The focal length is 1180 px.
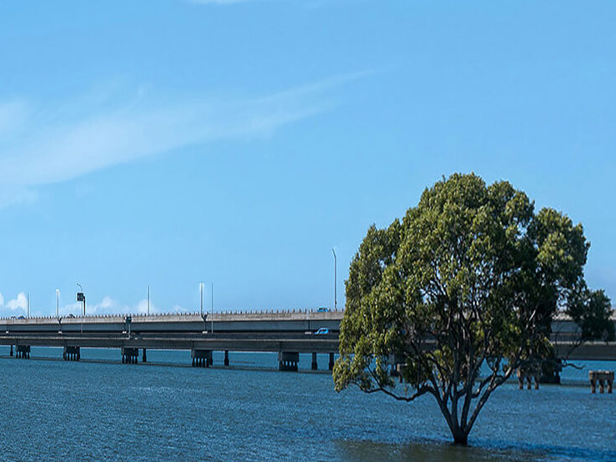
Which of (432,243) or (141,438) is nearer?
(432,243)

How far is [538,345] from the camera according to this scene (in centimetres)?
5297

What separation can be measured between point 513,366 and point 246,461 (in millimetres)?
12296

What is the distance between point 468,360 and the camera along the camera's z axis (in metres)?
54.2

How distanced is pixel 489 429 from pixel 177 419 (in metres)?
19.9

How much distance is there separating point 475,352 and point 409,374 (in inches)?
130

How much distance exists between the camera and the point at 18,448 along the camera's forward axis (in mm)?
55589

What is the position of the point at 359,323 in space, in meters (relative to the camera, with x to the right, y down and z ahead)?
(2.38, 4.19, 53.61)

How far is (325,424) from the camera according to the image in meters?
71.5

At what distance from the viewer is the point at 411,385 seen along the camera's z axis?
179ft

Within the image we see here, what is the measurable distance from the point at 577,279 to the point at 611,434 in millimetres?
17843

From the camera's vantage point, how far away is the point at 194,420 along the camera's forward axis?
74.1m

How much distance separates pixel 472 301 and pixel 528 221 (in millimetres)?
4549

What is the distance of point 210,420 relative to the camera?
243 feet

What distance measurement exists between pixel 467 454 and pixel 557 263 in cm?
974

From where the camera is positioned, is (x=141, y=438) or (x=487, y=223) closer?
(x=487, y=223)

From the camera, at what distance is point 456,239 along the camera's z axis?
5169cm

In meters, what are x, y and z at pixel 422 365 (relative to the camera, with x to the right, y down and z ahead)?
(5.20, 6.13, 53.32)

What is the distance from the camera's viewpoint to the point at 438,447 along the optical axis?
5614 cm

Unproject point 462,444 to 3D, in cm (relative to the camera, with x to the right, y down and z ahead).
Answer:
(754, 1050, 5702)
